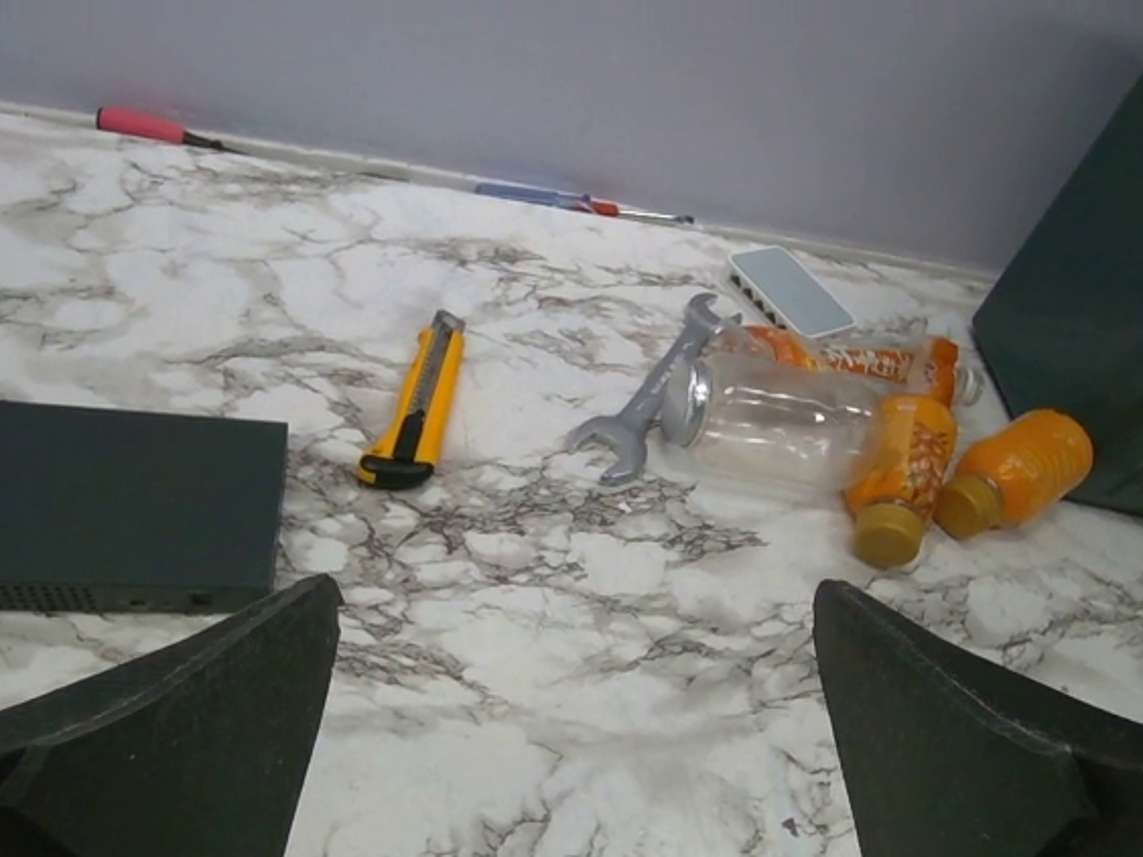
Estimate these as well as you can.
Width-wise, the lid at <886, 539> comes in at 1.5 in.
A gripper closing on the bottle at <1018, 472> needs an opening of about 2.4 in.
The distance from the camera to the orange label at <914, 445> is 19.6 in.
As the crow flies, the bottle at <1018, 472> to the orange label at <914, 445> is 3.4 in.
